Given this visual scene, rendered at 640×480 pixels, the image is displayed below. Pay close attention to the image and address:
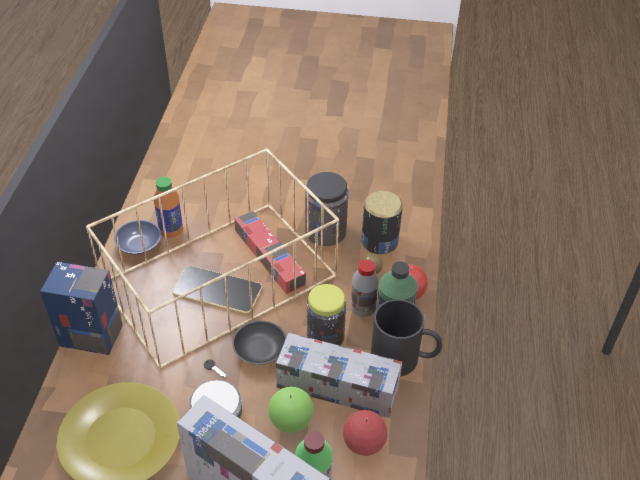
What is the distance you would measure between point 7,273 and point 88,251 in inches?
16.50

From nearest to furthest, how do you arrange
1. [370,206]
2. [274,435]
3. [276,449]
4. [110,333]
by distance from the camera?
[276,449]
[274,435]
[110,333]
[370,206]

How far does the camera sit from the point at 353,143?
74.06 inches

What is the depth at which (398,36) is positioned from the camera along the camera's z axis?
2.192 metres

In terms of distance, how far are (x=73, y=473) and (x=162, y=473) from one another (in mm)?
136

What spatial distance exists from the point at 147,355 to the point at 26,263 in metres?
0.401

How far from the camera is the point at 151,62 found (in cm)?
234.6

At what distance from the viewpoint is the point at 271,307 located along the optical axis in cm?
153.7

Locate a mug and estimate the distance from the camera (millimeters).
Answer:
(401, 324), 1463 millimeters

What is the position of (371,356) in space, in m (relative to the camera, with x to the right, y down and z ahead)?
(0.086, 0.194, 1.382)

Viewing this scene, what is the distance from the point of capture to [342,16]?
2257mm

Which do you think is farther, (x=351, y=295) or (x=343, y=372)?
(x=351, y=295)

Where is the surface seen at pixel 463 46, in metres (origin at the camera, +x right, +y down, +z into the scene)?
(0.637, -0.859, 3.688)

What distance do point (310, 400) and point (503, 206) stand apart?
180.1 cm

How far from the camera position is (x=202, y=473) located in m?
1.257

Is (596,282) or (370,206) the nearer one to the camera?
(370,206)

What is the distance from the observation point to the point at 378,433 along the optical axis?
4.254ft

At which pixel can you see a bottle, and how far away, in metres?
(364,289), 1.476 metres

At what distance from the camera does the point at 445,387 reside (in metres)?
2.432
